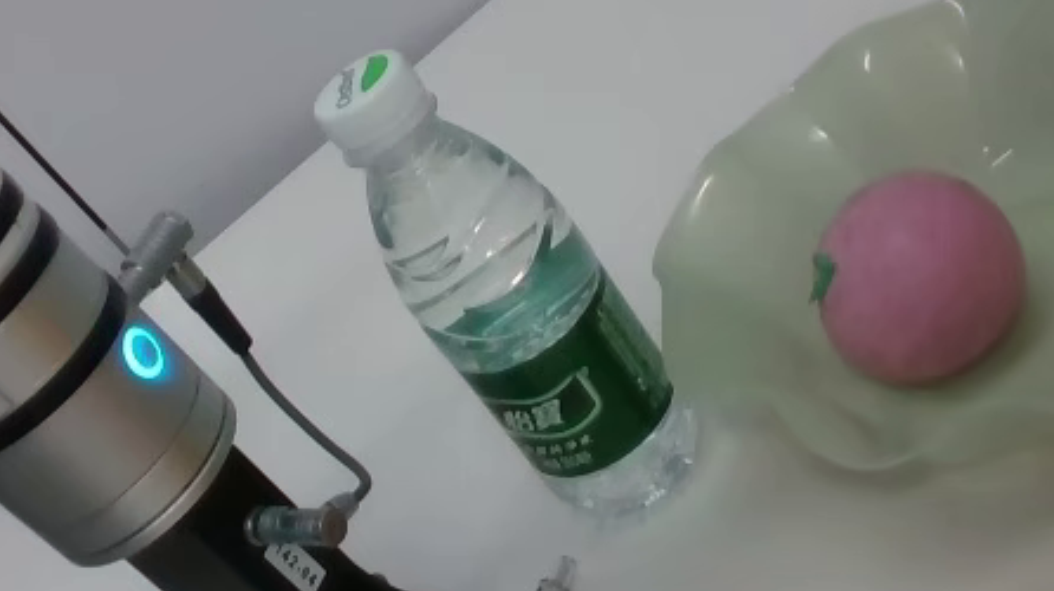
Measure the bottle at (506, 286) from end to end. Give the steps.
True span ~ 17.8 cm
Endpoints: (349, 67), (659, 500)
Apparent span = sqrt((659 - 349)**2 + (500 - 67)**2) = 533 px
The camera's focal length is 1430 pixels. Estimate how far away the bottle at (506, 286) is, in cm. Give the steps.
Distance = focal length * true span / apparent span = 1430 * 17.8 / 533 = 47.8 cm
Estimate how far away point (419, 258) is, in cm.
43.7
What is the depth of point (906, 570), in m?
0.417
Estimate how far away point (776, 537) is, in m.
0.452
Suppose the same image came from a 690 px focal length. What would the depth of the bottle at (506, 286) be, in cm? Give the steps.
Distance = focal length * true span / apparent span = 690 * 17.8 / 533 = 23.0 cm
